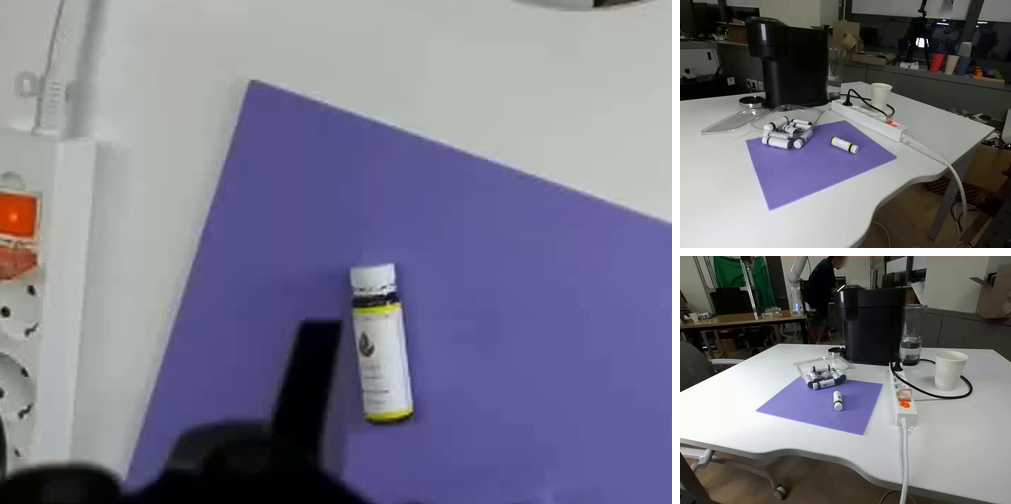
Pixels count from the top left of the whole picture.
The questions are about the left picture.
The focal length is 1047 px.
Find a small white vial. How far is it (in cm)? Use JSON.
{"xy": [384, 347], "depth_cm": 51.0}
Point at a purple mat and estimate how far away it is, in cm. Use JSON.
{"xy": [603, 297], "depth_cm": 52.1}
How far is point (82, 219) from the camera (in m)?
0.530
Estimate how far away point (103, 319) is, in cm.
54.7
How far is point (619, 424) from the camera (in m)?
0.528
